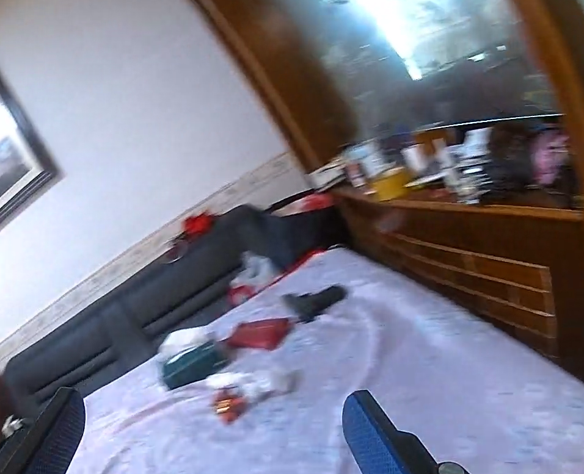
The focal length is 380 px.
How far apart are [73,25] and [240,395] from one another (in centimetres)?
213.7

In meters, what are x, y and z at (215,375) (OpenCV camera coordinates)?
(-0.140, 0.263, 0.669)

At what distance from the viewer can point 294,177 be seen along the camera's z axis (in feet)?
6.67

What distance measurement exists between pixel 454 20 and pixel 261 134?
1.48 meters

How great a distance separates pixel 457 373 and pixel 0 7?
2744 mm

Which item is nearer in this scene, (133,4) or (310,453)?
(310,453)

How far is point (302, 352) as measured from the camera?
658 mm

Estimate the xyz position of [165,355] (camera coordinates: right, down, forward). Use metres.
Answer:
(-0.275, 0.263, 0.766)

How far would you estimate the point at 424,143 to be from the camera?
935 mm

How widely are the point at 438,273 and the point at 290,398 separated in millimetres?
524

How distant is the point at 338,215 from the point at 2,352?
2.15m

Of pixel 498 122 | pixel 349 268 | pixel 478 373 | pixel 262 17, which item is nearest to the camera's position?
pixel 478 373

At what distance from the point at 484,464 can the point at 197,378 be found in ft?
1.94

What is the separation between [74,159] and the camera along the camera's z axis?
1754 millimetres

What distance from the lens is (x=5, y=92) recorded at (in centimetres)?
157.3

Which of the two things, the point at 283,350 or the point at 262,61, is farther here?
the point at 262,61

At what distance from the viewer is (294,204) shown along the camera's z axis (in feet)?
5.87

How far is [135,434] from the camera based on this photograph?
630mm

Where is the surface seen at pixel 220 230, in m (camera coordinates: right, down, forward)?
(-0.348, -0.034, 1.829)

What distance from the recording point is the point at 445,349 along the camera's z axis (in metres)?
0.48

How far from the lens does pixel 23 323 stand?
1777 mm

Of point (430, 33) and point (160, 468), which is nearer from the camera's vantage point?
point (160, 468)

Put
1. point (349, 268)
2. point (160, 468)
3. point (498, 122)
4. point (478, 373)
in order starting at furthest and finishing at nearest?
1. point (349, 268)
2. point (498, 122)
3. point (160, 468)
4. point (478, 373)
